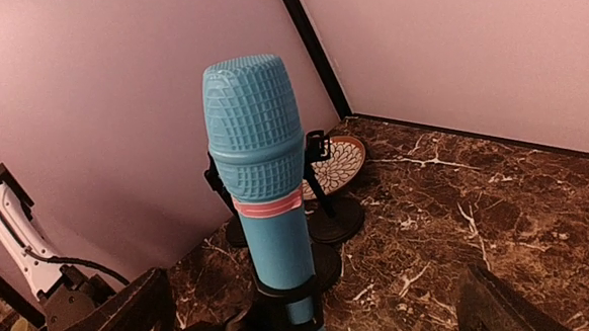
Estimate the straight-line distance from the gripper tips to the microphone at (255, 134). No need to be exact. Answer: 70 millimeters.
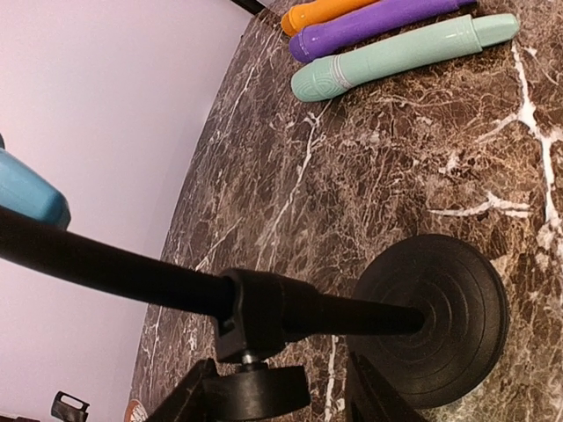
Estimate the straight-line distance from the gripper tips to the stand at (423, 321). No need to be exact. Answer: 102 millimeters.
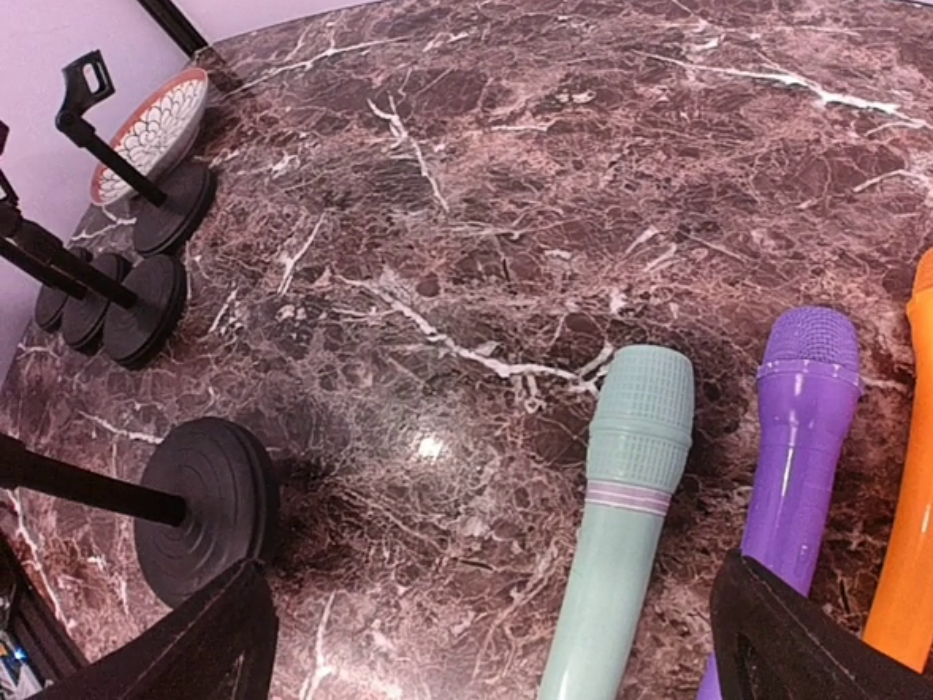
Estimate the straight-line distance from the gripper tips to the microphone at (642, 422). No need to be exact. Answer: 131 millimeters.
